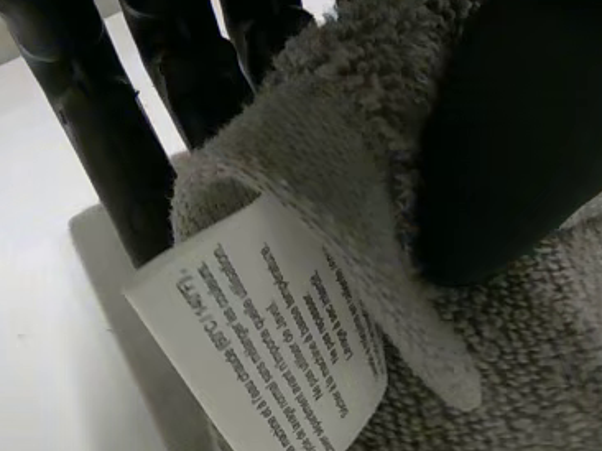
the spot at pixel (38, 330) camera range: 23.8 centimetres
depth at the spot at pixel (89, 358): 21.7 centimetres
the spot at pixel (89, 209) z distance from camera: 29.8 centimetres
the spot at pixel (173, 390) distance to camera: 19.6 centimetres
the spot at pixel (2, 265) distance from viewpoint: 28.4 centimetres
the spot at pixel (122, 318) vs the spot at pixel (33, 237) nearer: the spot at pixel (122, 318)
